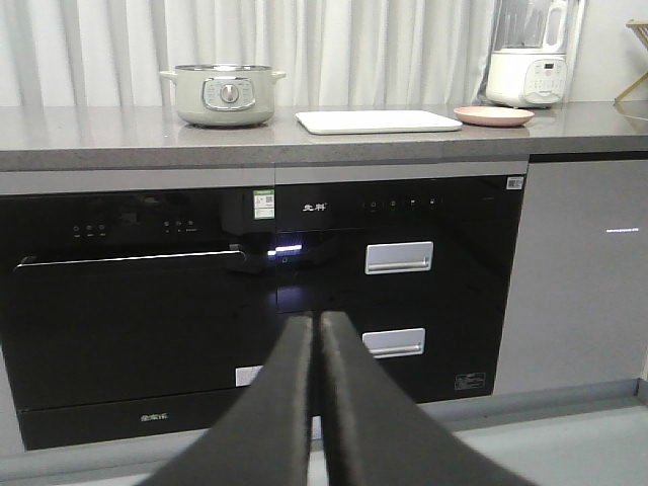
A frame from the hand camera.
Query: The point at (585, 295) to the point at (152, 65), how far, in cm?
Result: 138.1cm
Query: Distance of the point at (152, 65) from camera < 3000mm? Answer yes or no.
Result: yes
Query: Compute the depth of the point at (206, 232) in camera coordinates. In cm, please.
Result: 105.4cm
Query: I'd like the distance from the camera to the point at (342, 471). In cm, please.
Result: 6.3cm
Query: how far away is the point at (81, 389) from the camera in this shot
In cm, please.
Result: 112.1cm
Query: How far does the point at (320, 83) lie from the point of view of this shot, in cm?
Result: 163.7cm
